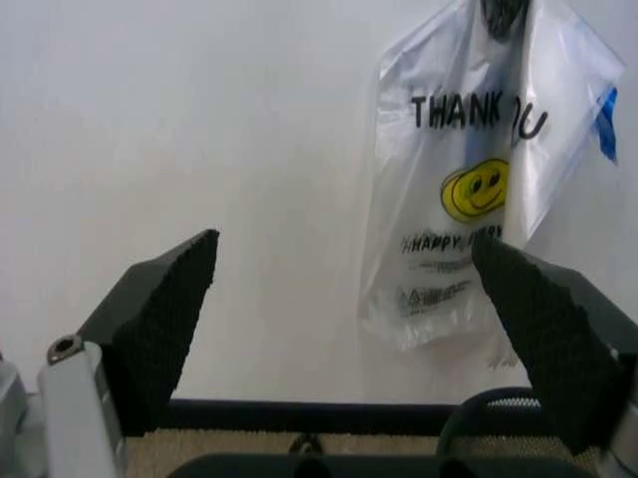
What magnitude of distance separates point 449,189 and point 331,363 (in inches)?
11.39

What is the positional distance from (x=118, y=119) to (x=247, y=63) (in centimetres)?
19.3

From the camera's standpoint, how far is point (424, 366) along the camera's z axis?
0.566 m

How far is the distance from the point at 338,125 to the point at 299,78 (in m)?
0.071

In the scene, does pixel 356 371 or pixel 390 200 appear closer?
pixel 390 200

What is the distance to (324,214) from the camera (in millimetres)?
486

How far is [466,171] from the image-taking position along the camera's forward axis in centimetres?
42.9

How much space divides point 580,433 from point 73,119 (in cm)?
57.0

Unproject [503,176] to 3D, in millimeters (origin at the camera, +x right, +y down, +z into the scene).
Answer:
(249, -64, 433)

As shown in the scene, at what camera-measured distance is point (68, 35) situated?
41.8cm

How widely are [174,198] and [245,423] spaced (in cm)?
32.7

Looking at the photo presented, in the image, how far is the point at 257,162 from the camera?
0.463m

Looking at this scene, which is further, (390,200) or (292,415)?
(292,415)

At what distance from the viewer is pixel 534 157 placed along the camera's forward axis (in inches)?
14.68

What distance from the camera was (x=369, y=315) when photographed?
456mm

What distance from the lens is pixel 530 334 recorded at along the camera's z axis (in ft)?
0.311

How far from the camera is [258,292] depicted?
0.521m

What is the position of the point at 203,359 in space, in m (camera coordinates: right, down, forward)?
(-0.197, 0.154, 0.557)

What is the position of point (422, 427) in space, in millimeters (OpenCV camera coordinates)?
(193, 260, 598)

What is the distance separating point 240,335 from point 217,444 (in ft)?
0.540
